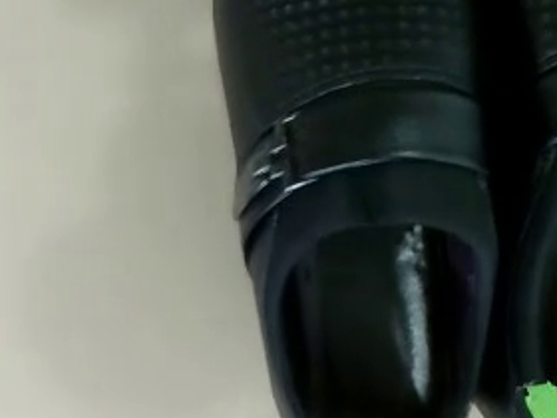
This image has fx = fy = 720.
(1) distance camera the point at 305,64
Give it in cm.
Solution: 21.1
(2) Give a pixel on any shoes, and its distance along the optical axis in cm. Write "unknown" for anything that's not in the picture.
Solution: 420,92, 19.5 cm
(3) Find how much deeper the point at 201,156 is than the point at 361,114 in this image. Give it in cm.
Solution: 9.0
